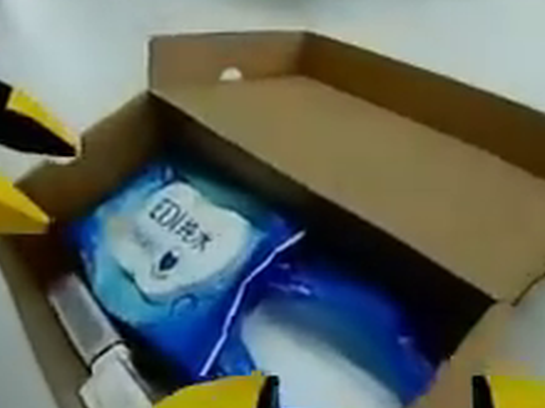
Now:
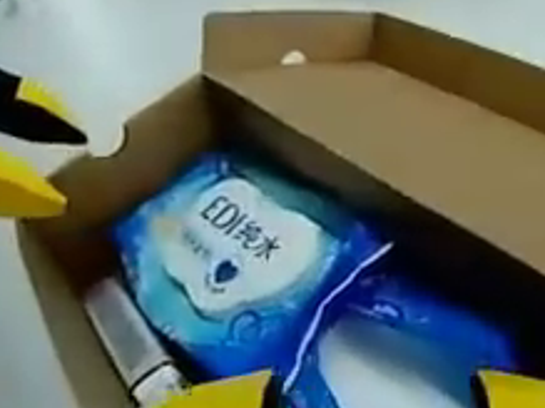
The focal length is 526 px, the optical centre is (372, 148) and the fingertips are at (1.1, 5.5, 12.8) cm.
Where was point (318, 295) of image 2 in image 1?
[241, 276]
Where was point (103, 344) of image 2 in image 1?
[65, 332]
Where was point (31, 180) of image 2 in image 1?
[10, 195]
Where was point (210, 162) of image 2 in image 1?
[156, 170]
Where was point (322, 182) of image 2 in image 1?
[250, 184]
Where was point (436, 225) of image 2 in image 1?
[342, 217]
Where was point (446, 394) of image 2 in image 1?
[349, 358]
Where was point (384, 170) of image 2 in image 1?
[303, 173]
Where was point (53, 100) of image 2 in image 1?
[41, 110]
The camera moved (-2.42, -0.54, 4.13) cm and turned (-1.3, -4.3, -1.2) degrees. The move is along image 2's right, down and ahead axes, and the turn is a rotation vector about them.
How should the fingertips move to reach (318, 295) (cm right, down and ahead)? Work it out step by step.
Same point in image 1: (241, 276)
Lens distortion: too large to triangulate
Depth by eye ≈ 22.1 cm
Right of the camera ≈ -2.3 cm
Down from the camera ≈ 6.4 cm
Offset = (right, down, depth) - fingertips = (-2.3, 6.4, 22.1) - (1.1, 5.5, 12.8) = (-3.4, 0.9, 9.3) cm
Between the fingers? no
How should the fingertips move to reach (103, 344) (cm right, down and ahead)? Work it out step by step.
Same point in image 1: (65, 332)
Lens distortion: too large to triangulate
Depth by eye ≈ 24.7 cm
Right of the camera ≈ -14.8 cm
Down from the camera ≈ 10.8 cm
Offset = (right, down, depth) - fingertips = (-14.8, 10.8, 24.7) - (1.1, 5.5, 12.8) = (-15.9, 5.3, 11.9) cm
Between the fingers? no
